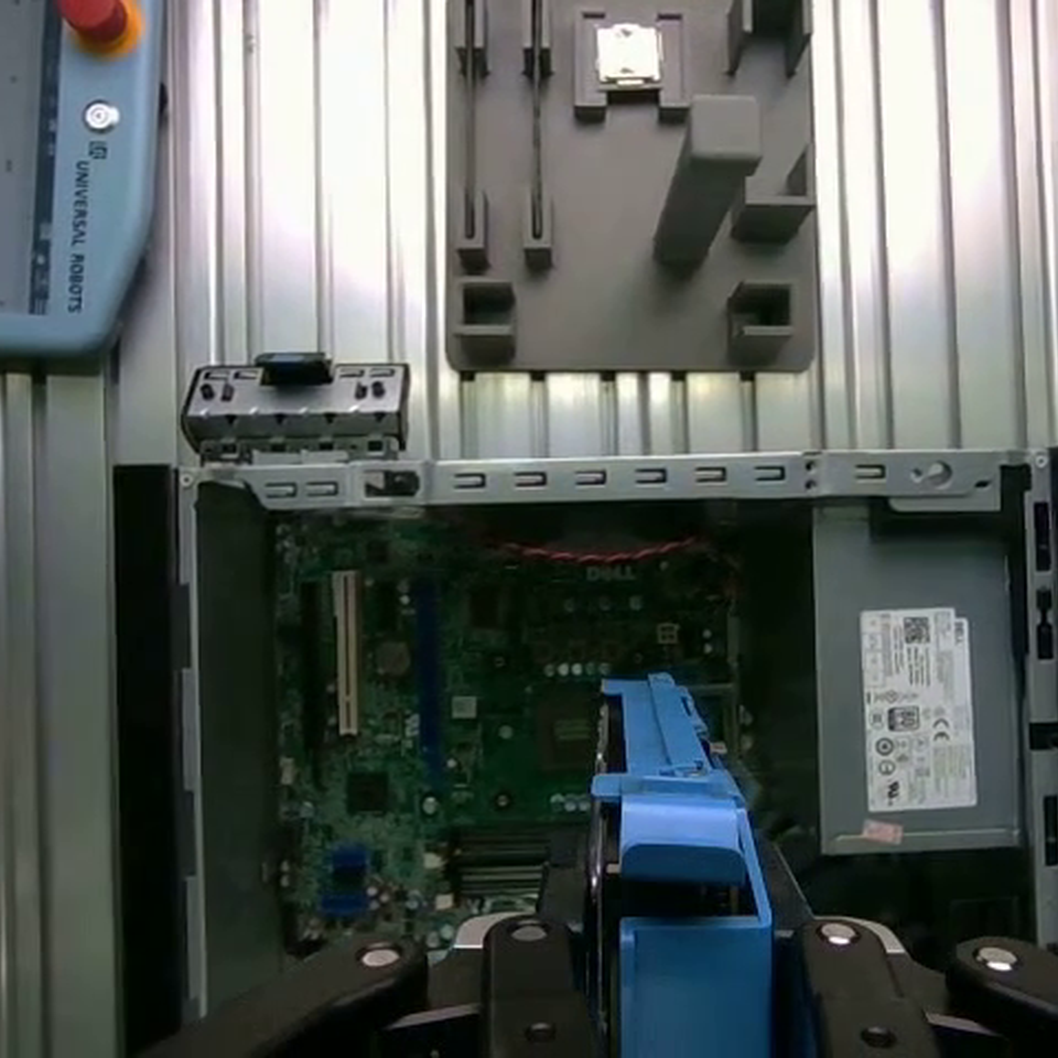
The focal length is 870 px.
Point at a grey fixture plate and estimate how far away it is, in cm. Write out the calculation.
Position in the image: (629, 199)
Endpoints: (448, 186), (814, 186)
Span in the image = 814 − 448 = 366 px
Real span ≈ 19.9 cm
Distance from the camera = focal length × real span ÷ span in the image = 870 × 19.9 ÷ 366 = 47.3 cm
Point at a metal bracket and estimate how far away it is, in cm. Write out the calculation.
Position in the image: (294, 408)
Endpoints: (184, 408), (406, 408)
Span in the image = 406 − 184 = 222 px
Real span ≈ 9.0 cm
Distance from the camera = focal length × real span ÷ span in the image = 870 × 9.0 ÷ 222 = 35.3 cm
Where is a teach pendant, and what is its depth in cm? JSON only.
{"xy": [9, 177], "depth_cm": 45.2}
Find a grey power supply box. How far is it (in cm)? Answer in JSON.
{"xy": [918, 708], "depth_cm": 33.6}
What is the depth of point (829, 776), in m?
0.334
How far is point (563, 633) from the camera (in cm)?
47.0
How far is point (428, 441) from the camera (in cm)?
48.9
